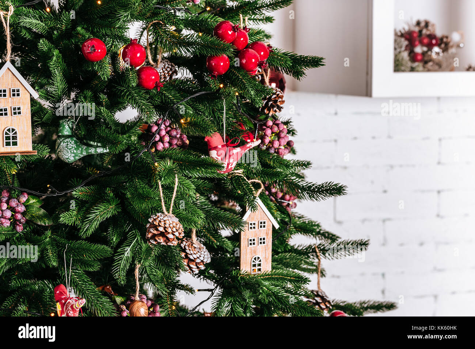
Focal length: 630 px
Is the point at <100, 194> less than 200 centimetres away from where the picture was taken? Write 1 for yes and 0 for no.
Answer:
1
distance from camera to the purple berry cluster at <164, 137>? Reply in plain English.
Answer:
In this image, the depth of the purple berry cluster at <164, 137> is roughly 95.5 centimetres.
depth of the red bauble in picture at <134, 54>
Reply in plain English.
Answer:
Looking through the camera, the red bauble in picture at <134, 54> is about 91.8 centimetres away.
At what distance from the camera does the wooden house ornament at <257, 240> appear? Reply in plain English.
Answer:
The wooden house ornament at <257, 240> has a depth from the camera of 102.0 centimetres.
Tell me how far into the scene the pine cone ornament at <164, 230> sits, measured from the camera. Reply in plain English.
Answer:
The pine cone ornament at <164, 230> sits 90.1 centimetres from the camera.
